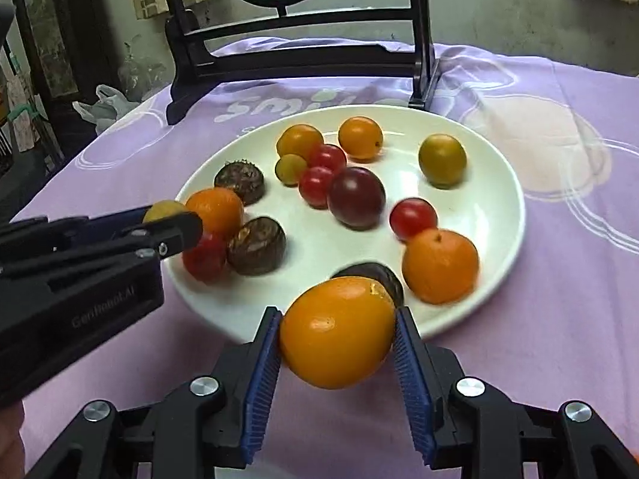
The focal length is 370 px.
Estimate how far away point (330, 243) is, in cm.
25.7
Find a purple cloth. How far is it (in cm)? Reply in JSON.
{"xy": [630, 323], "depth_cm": 17.1}
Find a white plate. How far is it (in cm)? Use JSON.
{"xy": [484, 209], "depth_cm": 25.1}
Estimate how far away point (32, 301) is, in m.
0.06
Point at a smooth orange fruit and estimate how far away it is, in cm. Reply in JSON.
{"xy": [338, 328], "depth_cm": 10.3}
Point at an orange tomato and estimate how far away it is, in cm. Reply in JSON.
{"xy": [218, 206], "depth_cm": 24.4}
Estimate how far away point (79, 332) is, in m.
0.07
